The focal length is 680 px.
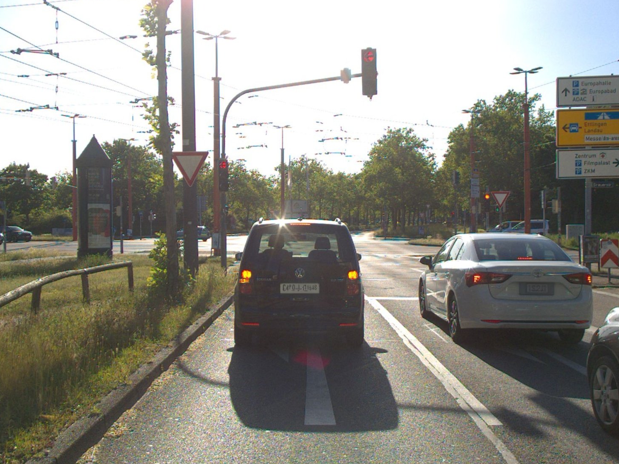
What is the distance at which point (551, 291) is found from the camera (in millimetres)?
8715

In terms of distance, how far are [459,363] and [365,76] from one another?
10.9 metres

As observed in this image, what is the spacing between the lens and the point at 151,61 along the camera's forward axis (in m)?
12.9

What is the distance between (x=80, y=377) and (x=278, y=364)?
7.66ft

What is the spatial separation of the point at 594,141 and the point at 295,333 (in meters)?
17.5

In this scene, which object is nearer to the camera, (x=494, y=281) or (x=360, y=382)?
(x=360, y=382)

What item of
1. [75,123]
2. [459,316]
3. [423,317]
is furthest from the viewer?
[75,123]

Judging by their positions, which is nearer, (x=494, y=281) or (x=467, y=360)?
(x=467, y=360)

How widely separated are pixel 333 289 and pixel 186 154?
24.5ft

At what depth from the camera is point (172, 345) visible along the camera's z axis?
8155 mm

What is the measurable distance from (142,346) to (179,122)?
19.9 ft

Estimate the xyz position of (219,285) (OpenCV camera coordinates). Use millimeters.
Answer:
(-1903, 1081, 14424)

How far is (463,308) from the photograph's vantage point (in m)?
9.17

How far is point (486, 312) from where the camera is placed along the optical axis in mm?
8764

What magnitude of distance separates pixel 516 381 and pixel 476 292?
78.0 inches

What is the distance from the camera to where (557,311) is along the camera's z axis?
8629 millimetres

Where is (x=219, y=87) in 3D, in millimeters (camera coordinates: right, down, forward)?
(-5316, -8142, 40475)

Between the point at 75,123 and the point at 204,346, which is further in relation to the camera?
the point at 75,123

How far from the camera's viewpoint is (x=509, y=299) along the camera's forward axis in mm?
8747

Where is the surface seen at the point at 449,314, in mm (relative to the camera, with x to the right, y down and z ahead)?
(2067, 1169, 10128)

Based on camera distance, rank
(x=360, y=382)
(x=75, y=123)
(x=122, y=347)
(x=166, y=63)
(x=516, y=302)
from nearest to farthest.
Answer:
(x=360, y=382) → (x=122, y=347) → (x=516, y=302) → (x=166, y=63) → (x=75, y=123)

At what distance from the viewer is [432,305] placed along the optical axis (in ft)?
38.7

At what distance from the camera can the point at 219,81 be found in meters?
40.4
